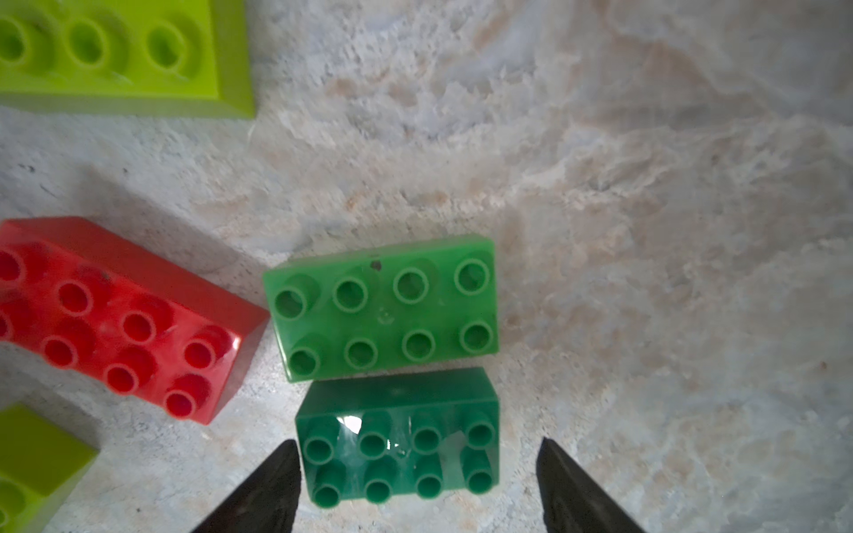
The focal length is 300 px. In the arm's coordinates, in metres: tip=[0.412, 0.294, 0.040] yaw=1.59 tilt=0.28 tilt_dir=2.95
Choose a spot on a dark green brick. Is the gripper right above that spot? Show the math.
Dark green brick: pixel (397, 443)
Where the gripper would land: (416, 451)
Gap right in the image ≈ -0.006 m
Gap up in the image ≈ 0.003 m
Image right, in the arm's axes = (cos(yaw), sin(yaw)) = (cos(1.59), sin(1.59)) = (-0.019, 1.000)
Image up, in the arm's axes = (-sin(yaw), cos(yaw)) = (-1.000, -0.019)
Move = gap right × image right + gap up × image up = -0.006 × (-0.019, 1.000) + 0.003 × (-1.000, -0.019) = (-0.003, -0.006) m
Goal = tip + move = (0.412, 0.294) + (-0.003, -0.006) = (0.409, 0.288) m
Length of the move = √((-0.003)² + (-0.006)²) = 0.007 m
Lined up (within 0.02 m)? 0.007 < 0.02, so yes
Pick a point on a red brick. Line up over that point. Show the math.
Red brick: pixel (125, 318)
Where the gripper would land: (416, 451)
Gap right in the image ≈ -0.079 m
Gap up in the image ≈ 0.044 m
Image right, in the arm's axes = (cos(yaw), sin(yaw)) = (cos(1.59), sin(1.59)) = (-0.019, 1.000)
Image up, in the arm's axes = (-sin(yaw), cos(yaw)) = (-1.000, -0.019)
Move = gap right × image right + gap up × image up = -0.079 × (-0.019, 1.000) + 0.044 × (-1.000, -0.019) = (-0.042, -0.080) m
Goal = tip + move = (0.412, 0.294) + (-0.042, -0.080) = (0.370, 0.214) m
Length of the move = √((-0.042)² + (-0.080)²) = 0.090 m
Lined up to begin with (within 0.02 m)? 0.090 ≥ 0.02, so no
